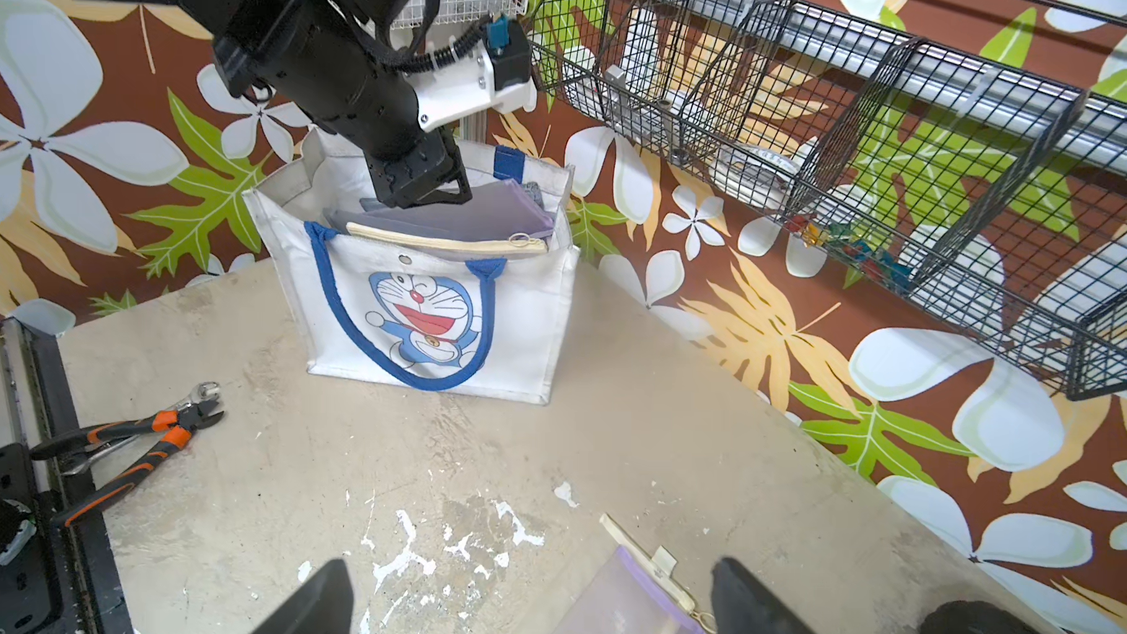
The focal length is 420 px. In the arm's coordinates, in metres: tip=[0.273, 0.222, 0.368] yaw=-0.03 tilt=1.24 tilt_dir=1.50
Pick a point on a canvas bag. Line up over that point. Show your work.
Canvas bag: pixel (518, 336)
Going straight down, the gripper lands: below the image
Error right in the image ~ 0.012 m
Error up in the image ~ 0.308 m
Image right, in the arm's axes = (cos(yaw), sin(yaw)) = (cos(-0.03), sin(-0.03)) = (1.000, -0.030)
Image up, in the arm's axes = (-sin(yaw), cos(yaw)) = (0.030, 1.000)
Move = error right * image right + error up * image up = 0.012 * (1.000, -0.030) + 0.308 * (0.030, 1.000) = (0.021, 0.308) m
Target = tip + move = (0.273, 0.222) + (0.021, 0.308) = (0.294, 0.530) m
Distance to move = sqrt(0.021**2 + 0.308**2) = 0.309 m
Lined up before the move (within 0.02 m)? 0.309 >= 0.02, so no
